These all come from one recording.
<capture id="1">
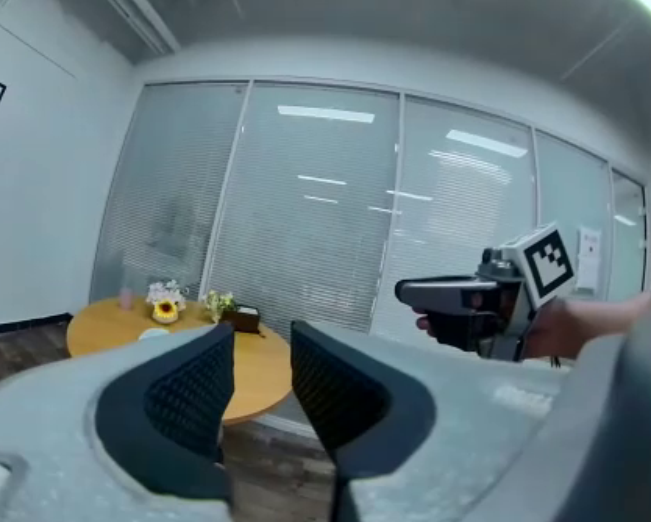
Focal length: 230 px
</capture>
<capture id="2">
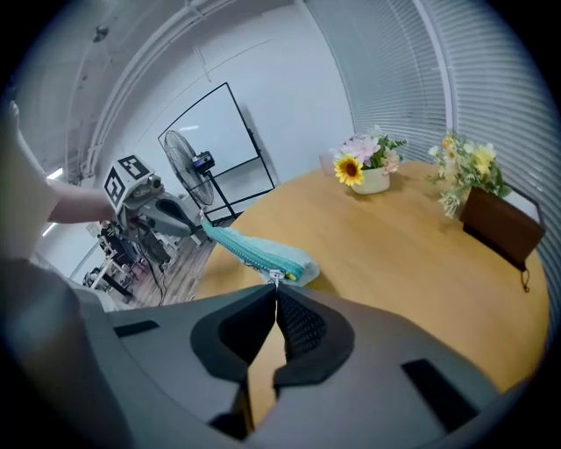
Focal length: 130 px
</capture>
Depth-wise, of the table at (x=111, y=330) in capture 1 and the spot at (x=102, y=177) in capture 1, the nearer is the table at (x=111, y=330) in capture 1.
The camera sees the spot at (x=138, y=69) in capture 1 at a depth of 136 cm.
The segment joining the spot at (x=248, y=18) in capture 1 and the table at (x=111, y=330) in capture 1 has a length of 263 cm.
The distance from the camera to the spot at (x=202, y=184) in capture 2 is 125 cm.
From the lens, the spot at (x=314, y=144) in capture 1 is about 147 cm away.
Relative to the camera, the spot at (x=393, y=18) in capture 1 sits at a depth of 141 cm.
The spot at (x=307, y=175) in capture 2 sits 67 cm from the camera.
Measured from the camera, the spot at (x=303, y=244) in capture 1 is 151 cm away.
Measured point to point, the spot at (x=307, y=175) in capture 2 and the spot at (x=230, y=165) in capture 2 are 125 cm apart.
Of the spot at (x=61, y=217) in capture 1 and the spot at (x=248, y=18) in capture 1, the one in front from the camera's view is the spot at (x=61, y=217) in capture 1.
